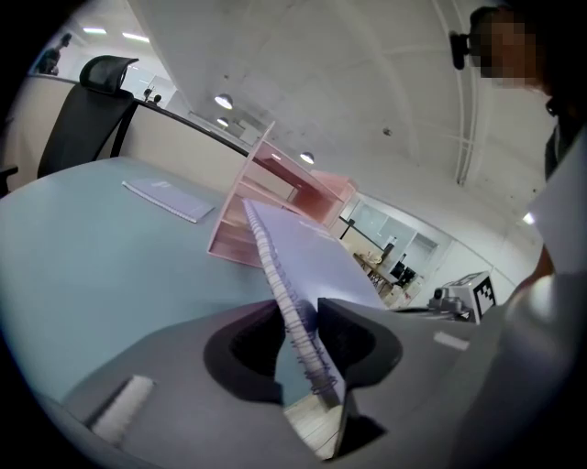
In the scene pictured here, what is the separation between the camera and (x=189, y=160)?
0.519m

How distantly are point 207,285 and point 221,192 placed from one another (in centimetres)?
62.1

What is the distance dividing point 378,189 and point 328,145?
242.3 centimetres

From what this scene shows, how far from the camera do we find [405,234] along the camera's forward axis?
13.672 feet

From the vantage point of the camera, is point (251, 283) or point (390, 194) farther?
point (390, 194)

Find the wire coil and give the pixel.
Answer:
(292,311)

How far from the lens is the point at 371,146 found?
3310 millimetres

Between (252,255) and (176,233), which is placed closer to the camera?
(176,233)

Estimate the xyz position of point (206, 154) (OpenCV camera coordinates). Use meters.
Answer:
(-0.428, -0.375, 0.546)

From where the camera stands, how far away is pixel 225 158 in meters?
0.600

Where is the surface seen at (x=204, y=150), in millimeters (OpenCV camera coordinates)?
(-433, -389, 533)

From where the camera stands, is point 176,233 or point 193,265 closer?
point 193,265

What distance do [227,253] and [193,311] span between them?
0.160 metres

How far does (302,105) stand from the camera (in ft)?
9.976

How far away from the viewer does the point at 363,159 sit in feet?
12.394

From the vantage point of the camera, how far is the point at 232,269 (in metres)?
0.259

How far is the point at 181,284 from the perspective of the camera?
0.162 metres

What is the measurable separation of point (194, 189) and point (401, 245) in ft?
18.535
